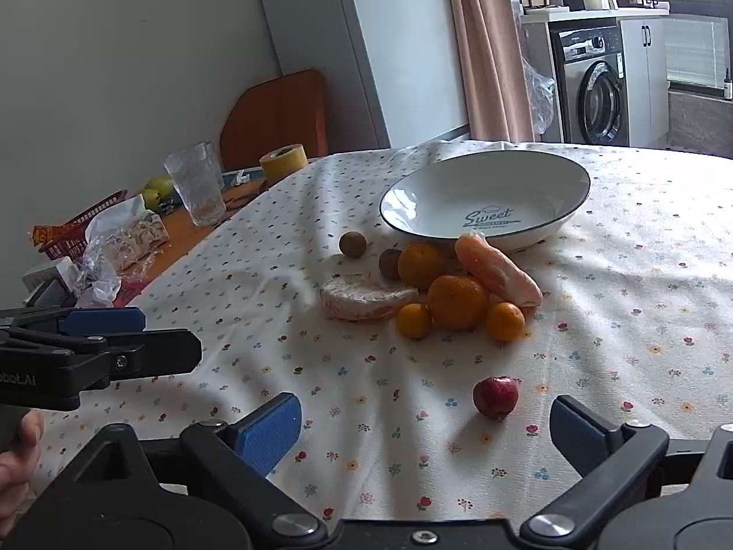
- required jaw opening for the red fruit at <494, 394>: 25 mm
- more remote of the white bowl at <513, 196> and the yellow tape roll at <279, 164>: the yellow tape roll
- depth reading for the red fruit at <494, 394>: 231 mm
